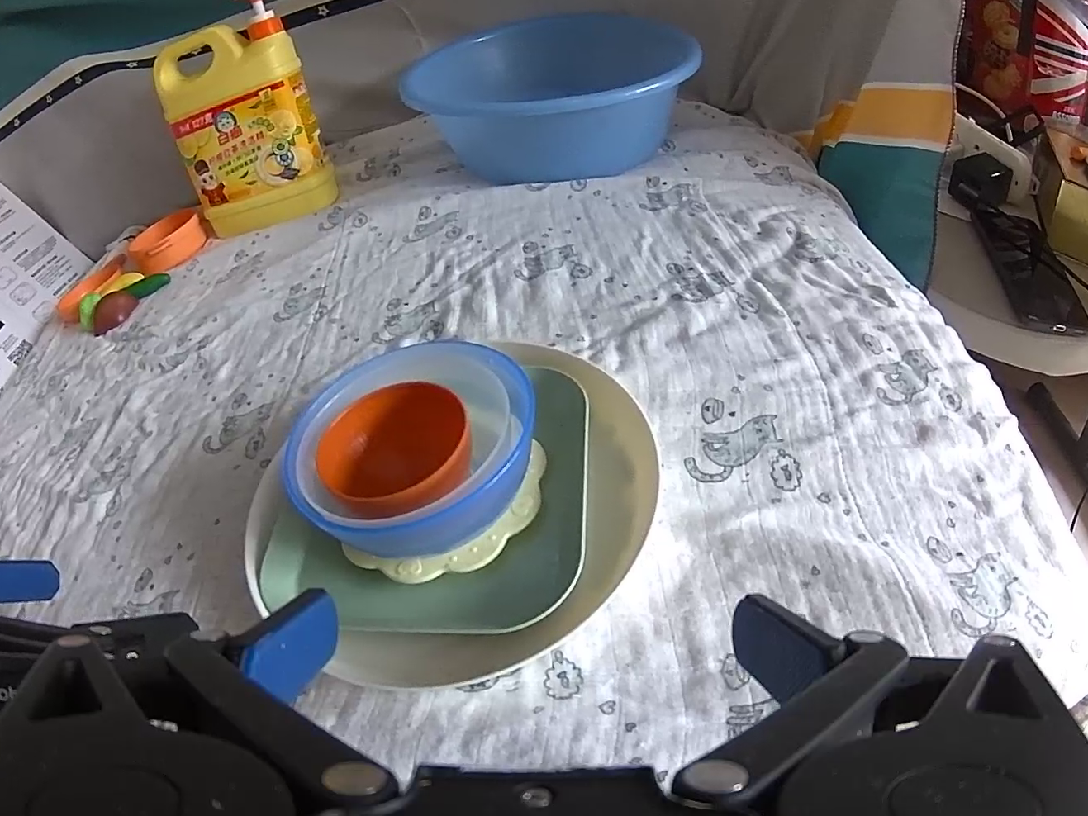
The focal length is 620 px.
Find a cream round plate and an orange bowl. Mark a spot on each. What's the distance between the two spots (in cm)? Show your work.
Cream round plate: at (622, 446), depth ≈ 26.5 cm
Orange bowl: at (396, 450), depth ≈ 25.5 cm
Offset in the image plane ≈ 9.6 cm
Depth offset = 26.5 − 25.5 = 1.0 cm
Distance = √(offset in the image plane² + depth offset²) = √(9.6² + 1.0²) = 9.7 cm
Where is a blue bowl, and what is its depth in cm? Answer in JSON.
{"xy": [511, 107], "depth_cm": 40.1}
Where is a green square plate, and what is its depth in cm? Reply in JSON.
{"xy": [539, 566], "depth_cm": 22.6}
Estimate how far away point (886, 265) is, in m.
0.36
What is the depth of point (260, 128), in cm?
48.4
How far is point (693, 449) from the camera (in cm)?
27.0
